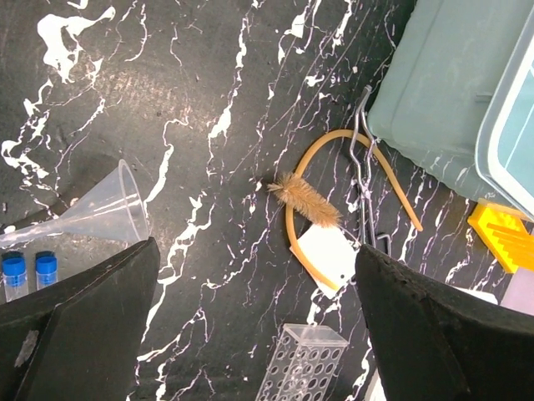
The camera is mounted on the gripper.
[request] Panning which way, left or right, would be a mistake if you want the yellow holed rack at pixel 501,229 centred in the shot?
[reply] left
[request] Would taping a card over the left half of the image leave the yellow holed rack at pixel 501,229 mostly uncovered?
[reply] yes
